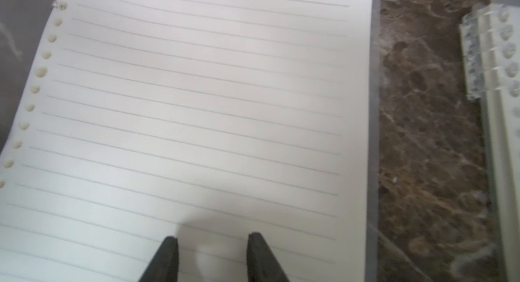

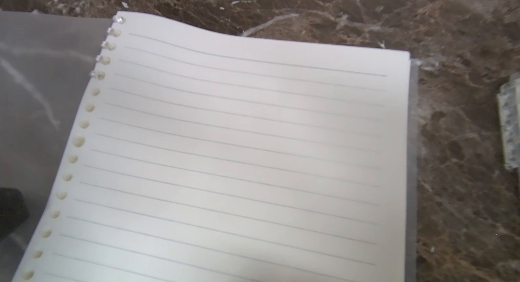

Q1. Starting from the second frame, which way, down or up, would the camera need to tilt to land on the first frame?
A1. Down

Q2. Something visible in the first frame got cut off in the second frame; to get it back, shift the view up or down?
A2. Down

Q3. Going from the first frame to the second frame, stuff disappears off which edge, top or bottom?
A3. Bottom

